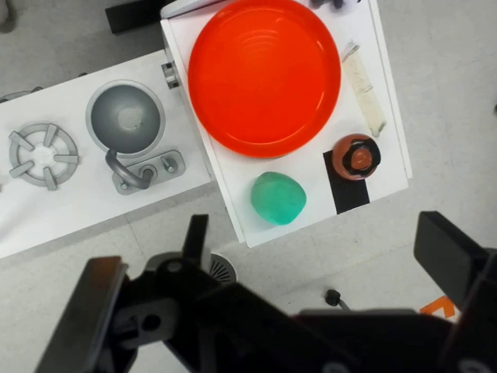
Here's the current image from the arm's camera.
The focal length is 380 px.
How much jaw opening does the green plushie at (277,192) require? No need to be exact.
6 centimetres

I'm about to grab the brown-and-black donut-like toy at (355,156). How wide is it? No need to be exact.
6 centimetres

